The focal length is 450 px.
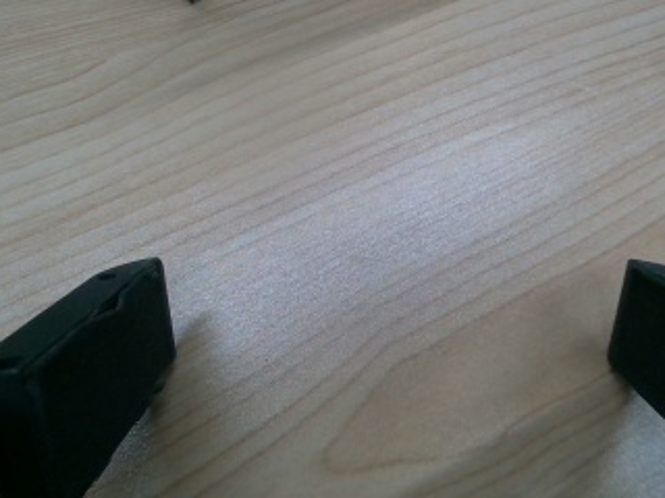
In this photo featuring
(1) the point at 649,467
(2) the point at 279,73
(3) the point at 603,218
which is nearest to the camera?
(1) the point at 649,467

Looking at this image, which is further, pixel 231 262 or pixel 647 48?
pixel 647 48

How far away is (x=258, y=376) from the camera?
96mm

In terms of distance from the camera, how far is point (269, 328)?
0.101 meters

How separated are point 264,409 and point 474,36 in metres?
0.126

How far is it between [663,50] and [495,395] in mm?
124

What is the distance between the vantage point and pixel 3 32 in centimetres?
14.3

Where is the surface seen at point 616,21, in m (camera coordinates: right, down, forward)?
(0.092, -0.074, 0.143)

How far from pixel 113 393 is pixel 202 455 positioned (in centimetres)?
2.9

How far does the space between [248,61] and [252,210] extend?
0.053m

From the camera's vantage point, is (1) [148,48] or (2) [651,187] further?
(1) [148,48]

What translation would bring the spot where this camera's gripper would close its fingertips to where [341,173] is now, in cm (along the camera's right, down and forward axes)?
(-1.1, -2.6, 0.6)

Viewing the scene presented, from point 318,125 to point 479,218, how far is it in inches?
1.98

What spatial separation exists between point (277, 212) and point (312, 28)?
0.224 ft

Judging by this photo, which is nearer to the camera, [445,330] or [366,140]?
[445,330]

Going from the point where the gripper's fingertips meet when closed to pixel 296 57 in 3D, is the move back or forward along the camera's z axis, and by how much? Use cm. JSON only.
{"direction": "forward", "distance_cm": 2.4}

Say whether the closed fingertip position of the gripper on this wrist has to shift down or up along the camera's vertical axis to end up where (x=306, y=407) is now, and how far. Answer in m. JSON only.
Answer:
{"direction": "down", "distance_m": 0.026}

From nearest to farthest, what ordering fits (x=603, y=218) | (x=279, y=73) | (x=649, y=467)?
(x=649, y=467), (x=603, y=218), (x=279, y=73)

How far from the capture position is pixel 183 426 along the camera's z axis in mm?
92

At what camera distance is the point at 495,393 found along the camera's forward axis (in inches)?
3.67

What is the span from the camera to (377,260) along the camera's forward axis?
107 mm

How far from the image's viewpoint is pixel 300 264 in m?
0.107

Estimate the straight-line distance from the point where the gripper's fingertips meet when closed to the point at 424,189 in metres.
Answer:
0.024

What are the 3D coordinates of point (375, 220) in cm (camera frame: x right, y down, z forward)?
(1.1, -0.7, 11.2)

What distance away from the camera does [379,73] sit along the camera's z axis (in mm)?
133

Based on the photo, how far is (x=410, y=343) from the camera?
98mm

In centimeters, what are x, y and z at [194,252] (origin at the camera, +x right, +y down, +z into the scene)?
(-3.3, 0.1, 10.9)
